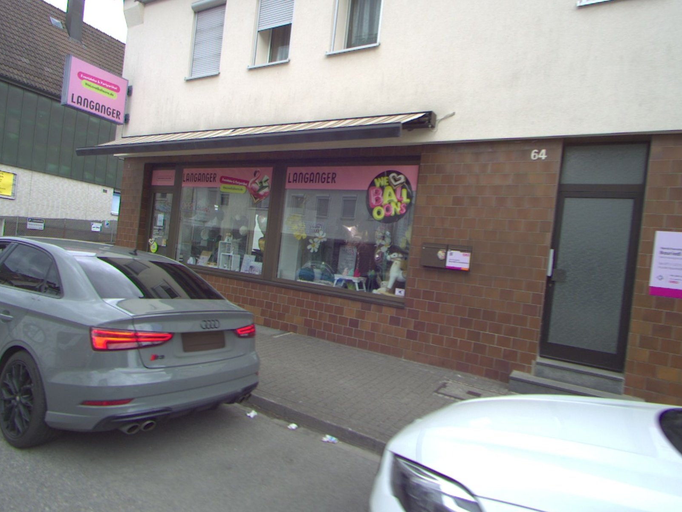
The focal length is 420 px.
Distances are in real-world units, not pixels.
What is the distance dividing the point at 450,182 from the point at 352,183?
171 centimetres

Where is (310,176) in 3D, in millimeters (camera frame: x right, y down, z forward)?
(-544, -1345, 7486)

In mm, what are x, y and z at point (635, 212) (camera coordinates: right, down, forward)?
(3539, -501, 5021)

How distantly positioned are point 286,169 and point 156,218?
15.6 feet

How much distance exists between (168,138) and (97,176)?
1519 centimetres

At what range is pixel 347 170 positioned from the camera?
23.2 ft

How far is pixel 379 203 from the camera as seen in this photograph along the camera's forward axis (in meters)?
6.76

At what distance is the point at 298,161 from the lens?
765 cm

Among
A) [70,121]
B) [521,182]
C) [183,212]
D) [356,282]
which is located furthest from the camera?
[70,121]

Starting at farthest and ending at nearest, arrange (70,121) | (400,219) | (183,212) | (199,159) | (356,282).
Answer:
(70,121)
(183,212)
(199,159)
(356,282)
(400,219)

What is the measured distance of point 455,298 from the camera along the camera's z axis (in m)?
5.87

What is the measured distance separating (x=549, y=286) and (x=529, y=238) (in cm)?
68

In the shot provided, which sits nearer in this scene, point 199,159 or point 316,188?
point 316,188

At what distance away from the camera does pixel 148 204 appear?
10.0 m

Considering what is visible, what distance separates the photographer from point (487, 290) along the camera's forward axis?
5642mm

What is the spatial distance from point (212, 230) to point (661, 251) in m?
10.4

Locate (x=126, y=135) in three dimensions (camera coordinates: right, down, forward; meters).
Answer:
(-5.04, -2.73, 10.05)

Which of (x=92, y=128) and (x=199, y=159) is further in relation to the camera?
(x=92, y=128)

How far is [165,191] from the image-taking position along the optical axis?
9.76 metres

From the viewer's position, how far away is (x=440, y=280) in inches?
236

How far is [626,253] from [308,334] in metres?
4.72

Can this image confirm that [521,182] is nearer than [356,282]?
Yes

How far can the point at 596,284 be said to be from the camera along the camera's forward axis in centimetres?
522
